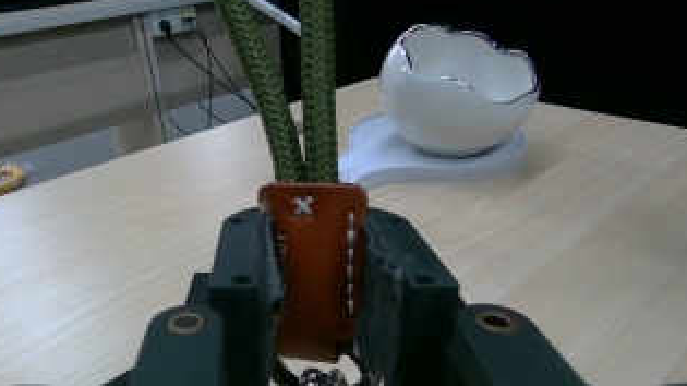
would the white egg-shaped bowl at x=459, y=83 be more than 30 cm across no
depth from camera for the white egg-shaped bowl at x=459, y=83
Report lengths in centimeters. 37.2 cm
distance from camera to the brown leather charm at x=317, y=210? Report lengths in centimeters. 9.8 cm
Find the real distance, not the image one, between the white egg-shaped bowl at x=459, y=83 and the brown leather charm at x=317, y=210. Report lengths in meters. 0.323 m
